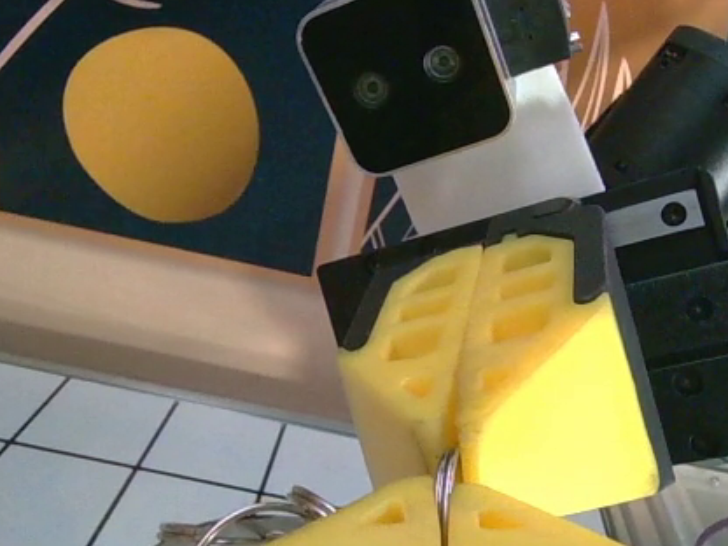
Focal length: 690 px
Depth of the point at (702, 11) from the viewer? 55.0 cm
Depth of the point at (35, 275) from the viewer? 71.7 cm
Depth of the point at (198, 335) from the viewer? 72.6 cm
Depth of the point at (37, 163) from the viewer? 66.9 cm
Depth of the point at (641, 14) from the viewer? 55.7 cm
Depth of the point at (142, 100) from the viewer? 63.5 cm
